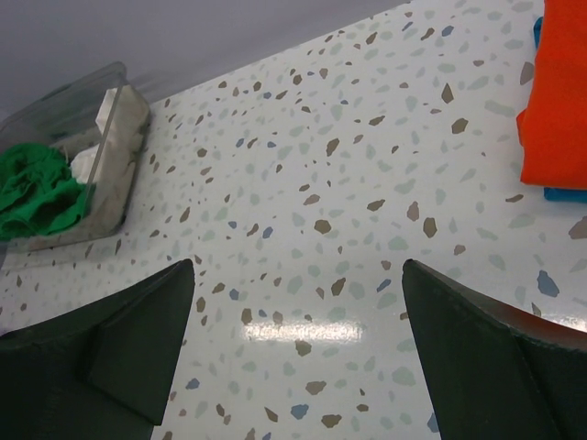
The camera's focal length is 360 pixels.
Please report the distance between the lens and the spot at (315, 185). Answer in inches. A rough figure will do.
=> 17 in.
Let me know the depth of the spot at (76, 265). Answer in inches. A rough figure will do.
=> 23 in.
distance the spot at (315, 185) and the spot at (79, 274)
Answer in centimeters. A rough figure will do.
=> 42 cm.
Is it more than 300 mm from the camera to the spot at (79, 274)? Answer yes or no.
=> Yes.
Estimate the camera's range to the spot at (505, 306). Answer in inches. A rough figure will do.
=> 4 in.
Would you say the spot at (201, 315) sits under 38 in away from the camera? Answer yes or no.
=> Yes.
